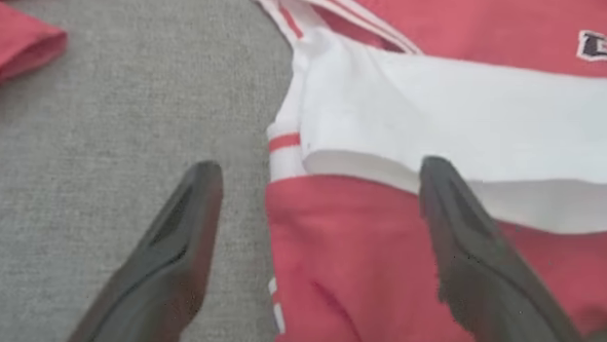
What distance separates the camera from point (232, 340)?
0.130 m

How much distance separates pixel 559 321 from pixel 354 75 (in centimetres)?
9.3

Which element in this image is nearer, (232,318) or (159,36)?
(232,318)

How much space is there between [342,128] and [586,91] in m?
0.087

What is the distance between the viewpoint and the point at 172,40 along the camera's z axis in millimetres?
185

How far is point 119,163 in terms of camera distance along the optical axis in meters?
0.150

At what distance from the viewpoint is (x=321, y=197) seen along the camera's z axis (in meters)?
0.125

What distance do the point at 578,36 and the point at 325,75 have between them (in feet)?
0.518

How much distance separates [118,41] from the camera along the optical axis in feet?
0.587

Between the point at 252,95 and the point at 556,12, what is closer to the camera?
the point at 252,95

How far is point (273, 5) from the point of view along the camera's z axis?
20.6cm

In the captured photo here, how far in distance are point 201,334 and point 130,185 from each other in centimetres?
4.7

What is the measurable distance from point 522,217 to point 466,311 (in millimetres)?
65

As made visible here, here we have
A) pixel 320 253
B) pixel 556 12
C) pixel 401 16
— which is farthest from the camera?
pixel 556 12

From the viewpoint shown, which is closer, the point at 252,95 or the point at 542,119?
the point at 542,119

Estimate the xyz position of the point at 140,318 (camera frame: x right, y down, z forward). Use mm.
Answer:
(-23, 21, 72)

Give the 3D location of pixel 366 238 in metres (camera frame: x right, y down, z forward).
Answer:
(0.015, 0.016, 0.123)

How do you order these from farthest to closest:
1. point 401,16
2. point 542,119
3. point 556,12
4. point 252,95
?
point 556,12 > point 401,16 > point 252,95 > point 542,119

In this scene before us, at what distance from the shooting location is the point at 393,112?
0.140 metres

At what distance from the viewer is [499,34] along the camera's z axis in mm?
217

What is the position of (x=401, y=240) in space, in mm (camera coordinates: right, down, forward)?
(24, 17, 124)

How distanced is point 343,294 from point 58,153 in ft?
0.303

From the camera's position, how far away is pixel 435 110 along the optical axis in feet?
0.484
